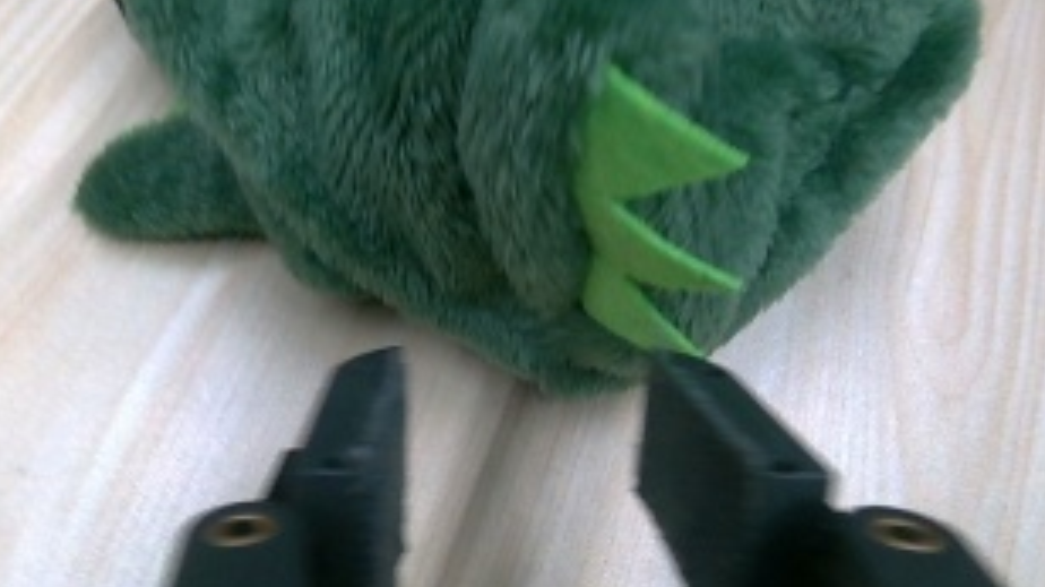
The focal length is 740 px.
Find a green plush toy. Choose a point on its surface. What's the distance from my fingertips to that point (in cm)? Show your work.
Where the fingertips would meet: pixel (524, 412), depth ≈ 11.4 cm
Green plush toy: pixel (554, 150), depth ≈ 10.3 cm
Forward = object depth − fingertip depth = 10.3 − 11.4 = -1.1 cm
Right of the fingertips ≈ 0.3 cm
Down from the fingertips ≈ -3.7 cm
Total distance = √(forward² + right² + down²) = √((-1.1)² + 0.3² + (-3.7)²) = 3.9 cm
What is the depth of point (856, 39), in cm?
11.7
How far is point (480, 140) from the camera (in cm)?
10.5
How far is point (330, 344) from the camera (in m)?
0.153
